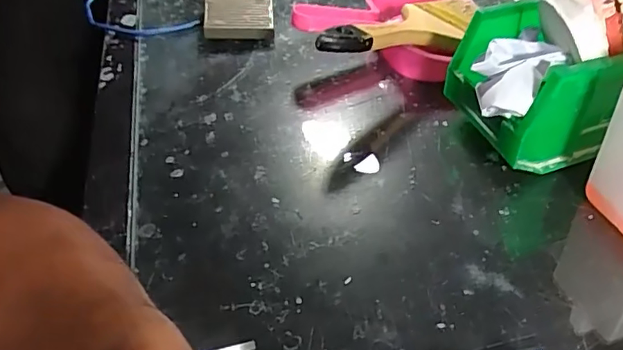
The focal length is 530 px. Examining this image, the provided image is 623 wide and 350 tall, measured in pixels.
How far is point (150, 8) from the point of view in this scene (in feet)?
2.08

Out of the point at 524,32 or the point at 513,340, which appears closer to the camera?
the point at 513,340

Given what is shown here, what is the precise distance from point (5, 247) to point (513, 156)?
0.29 meters

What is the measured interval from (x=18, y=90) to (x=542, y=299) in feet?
4.67

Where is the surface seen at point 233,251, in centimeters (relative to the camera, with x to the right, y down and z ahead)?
(-4.8, 4.9, 34.7)

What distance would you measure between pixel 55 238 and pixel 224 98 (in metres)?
0.23

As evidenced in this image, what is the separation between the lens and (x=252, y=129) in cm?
43.9

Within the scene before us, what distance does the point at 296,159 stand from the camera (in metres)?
0.41

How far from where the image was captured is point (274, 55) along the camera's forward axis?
0.53 meters

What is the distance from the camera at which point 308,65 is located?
511 millimetres

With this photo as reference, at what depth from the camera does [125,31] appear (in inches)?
22.79

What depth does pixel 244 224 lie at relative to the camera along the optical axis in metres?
0.36

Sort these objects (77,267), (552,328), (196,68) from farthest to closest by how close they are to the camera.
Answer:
1. (196,68)
2. (552,328)
3. (77,267)

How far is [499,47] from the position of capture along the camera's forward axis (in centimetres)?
37.0

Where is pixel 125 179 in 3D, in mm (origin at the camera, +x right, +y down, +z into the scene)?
(-134, 3, 407)

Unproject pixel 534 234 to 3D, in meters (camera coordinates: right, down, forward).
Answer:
(0.146, 0.039, 0.335)

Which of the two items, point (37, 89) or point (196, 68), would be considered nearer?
point (196, 68)

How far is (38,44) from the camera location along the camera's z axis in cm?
126.9

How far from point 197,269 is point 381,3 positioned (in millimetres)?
338

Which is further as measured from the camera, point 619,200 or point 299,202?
point 299,202

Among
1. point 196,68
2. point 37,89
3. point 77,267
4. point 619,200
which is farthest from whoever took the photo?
point 37,89

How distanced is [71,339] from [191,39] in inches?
15.79

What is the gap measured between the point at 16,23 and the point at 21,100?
227 millimetres
